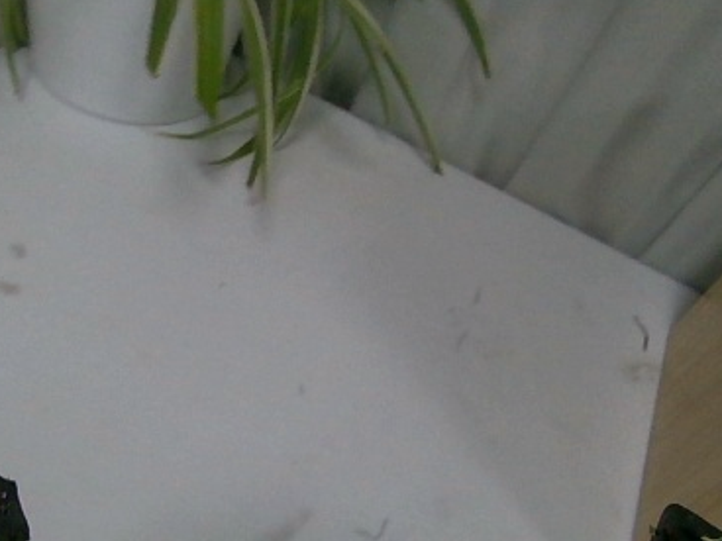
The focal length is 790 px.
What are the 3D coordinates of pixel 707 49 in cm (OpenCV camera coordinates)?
(22.2, -14.2, 55.3)

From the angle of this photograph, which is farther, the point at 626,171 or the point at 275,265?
the point at 626,171

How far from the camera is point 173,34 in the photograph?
500 mm

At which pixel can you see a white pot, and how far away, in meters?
(120, 16), 0.484 meters

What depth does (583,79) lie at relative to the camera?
59.7 centimetres

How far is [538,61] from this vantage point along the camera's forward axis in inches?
23.70

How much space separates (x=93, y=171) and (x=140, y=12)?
105 mm

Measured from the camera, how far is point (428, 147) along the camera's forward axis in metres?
0.66

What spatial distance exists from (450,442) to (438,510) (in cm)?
4.9

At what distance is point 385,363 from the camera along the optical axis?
0.48 meters

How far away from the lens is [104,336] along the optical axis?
0.41 m

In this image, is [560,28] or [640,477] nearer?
[640,477]

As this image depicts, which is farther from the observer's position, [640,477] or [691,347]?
[691,347]

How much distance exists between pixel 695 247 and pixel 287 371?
0.36 meters

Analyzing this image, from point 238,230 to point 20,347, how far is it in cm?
17.4

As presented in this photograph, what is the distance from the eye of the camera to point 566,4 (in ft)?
1.88

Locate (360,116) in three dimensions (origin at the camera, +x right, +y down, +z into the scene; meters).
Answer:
(-0.003, -0.130, 0.681)

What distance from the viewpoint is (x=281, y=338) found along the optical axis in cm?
46.0
